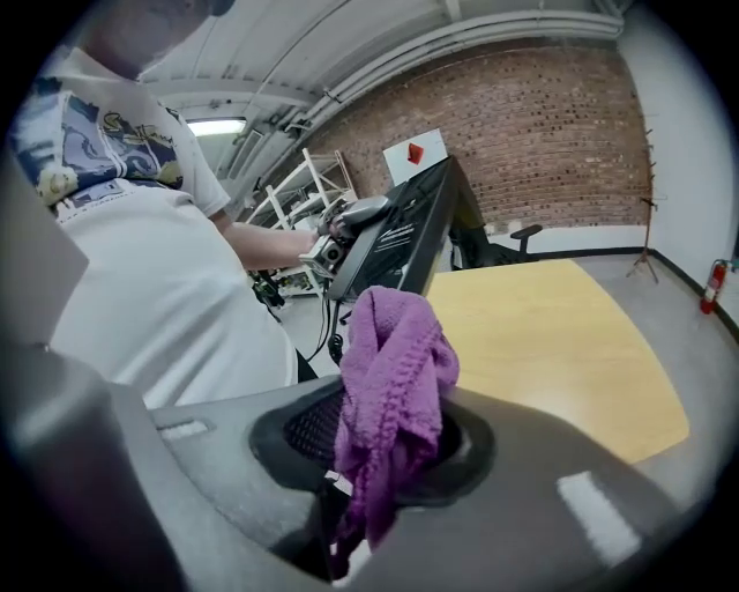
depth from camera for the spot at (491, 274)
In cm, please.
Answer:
I'd say 51.2 cm.
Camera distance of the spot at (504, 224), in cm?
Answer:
That's 160.7 cm.
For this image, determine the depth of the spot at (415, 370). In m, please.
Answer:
The camera is 0.069 m from the spot at (415, 370).
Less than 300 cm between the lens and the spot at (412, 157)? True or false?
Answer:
true
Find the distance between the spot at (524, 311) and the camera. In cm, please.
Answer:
About 33.1 cm from the camera.
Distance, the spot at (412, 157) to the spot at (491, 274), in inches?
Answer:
roughly 49.5 in
